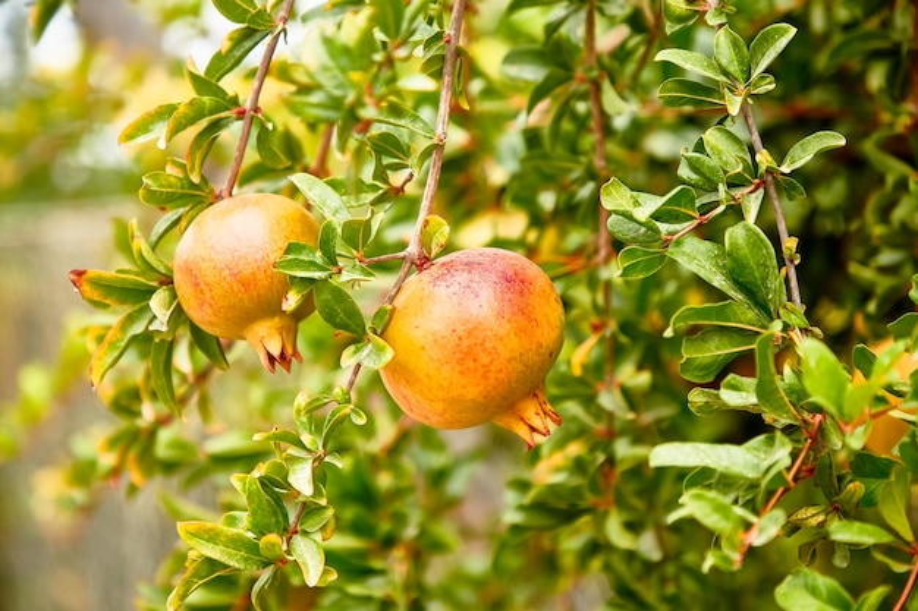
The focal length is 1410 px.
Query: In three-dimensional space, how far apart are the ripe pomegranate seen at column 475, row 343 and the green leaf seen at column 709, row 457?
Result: 10.6 centimetres
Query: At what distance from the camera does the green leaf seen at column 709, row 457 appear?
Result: 53.3 centimetres
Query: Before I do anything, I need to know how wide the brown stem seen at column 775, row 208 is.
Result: 0.4 centimetres
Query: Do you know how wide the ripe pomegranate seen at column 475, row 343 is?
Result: 7.4 centimetres
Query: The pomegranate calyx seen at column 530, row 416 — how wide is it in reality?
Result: 2.1 centimetres
